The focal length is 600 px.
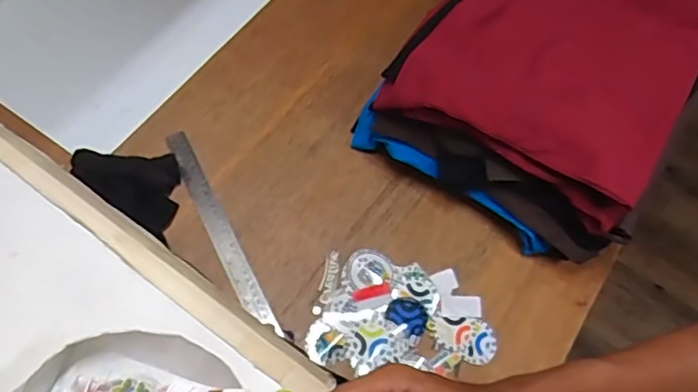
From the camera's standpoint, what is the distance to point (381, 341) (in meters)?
0.70

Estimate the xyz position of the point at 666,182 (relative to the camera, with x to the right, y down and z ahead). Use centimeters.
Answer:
(93.9, -4.0, 177.9)

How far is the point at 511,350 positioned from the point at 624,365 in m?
0.34

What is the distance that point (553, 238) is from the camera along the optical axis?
74.5 centimetres

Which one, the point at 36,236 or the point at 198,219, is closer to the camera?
the point at 36,236

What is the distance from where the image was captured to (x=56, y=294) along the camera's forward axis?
0.54 metres

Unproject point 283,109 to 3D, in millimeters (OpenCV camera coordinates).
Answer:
(-91, -120, 834)

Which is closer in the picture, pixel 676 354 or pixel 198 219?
pixel 676 354

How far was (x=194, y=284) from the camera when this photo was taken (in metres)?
0.56

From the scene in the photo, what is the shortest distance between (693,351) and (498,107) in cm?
36.8

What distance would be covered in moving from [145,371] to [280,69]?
0.48m

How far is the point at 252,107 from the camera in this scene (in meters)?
0.83

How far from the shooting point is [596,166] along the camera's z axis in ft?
2.20

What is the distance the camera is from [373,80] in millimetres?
862

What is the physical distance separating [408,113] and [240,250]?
0.27 metres

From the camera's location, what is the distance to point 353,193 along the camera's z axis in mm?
795

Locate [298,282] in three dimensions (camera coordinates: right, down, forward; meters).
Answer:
(-0.063, 0.106, 0.741)

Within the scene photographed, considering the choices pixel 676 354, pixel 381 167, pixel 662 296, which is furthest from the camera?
pixel 662 296

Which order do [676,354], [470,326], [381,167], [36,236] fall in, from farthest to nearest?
[381,167] > [470,326] > [36,236] > [676,354]

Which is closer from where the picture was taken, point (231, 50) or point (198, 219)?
point (198, 219)

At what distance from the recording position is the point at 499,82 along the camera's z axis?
2.387 ft

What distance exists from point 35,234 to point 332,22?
51.8cm

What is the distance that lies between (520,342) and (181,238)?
17.02 inches
